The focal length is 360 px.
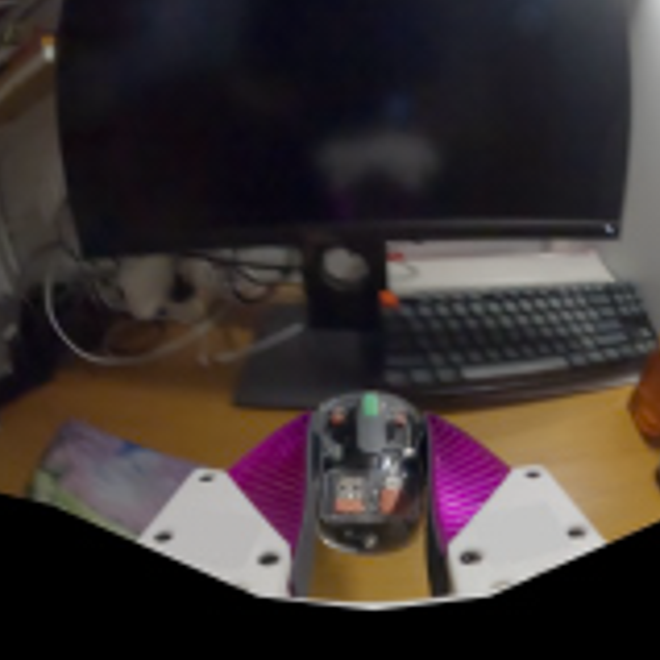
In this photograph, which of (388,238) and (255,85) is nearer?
(255,85)

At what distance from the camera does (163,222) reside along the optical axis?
297mm

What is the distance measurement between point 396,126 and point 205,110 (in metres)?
0.15

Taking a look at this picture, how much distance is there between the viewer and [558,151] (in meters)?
0.23

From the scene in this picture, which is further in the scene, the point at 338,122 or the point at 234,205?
the point at 234,205

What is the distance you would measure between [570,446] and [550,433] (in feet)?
0.09

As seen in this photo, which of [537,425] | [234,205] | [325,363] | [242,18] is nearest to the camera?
[242,18]

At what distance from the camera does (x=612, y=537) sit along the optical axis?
0.20 metres

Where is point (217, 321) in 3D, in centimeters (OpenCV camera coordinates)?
(-17.0, -0.9, 53.4)

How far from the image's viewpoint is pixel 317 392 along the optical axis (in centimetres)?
39.6

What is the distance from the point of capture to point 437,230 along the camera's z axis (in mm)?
277

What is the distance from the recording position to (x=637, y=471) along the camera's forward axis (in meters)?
0.24

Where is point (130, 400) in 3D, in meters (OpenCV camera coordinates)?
(-0.262, 0.100, 0.417)

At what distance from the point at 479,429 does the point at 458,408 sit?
0.03m

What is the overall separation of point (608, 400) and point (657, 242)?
0.697 ft

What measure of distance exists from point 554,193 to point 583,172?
36 mm

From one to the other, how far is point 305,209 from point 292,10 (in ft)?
0.54

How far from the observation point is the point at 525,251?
0.50 m

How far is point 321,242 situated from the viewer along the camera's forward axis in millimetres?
293

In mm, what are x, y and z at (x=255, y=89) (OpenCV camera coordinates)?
(-63, -178, 227)

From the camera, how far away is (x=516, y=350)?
1.115 feet

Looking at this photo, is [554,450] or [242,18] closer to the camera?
[242,18]

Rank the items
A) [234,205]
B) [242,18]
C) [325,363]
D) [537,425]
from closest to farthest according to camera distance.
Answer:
[242,18] < [234,205] < [537,425] < [325,363]
